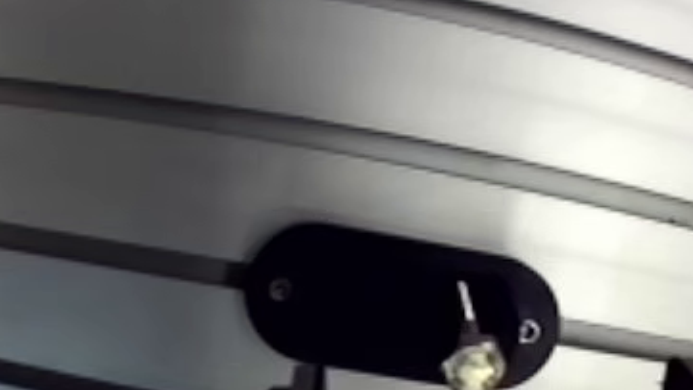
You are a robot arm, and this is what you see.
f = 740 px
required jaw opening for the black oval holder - 1.7 inches
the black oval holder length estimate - 4.2 inches
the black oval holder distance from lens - 9.0 inches
